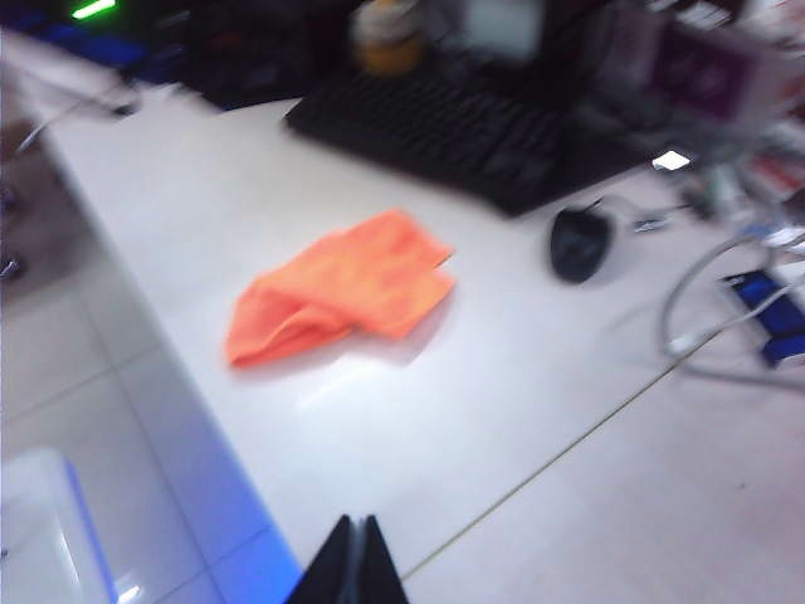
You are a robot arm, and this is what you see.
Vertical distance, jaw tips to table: 32.3 centimeters
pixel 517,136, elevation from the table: 5.1 centimeters
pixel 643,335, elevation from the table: 0.0 centimeters
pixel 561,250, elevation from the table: 2.5 centimeters
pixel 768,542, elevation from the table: 0.0 centimeters
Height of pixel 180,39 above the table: 29.6 centimeters
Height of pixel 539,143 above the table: 5.1 centimeters
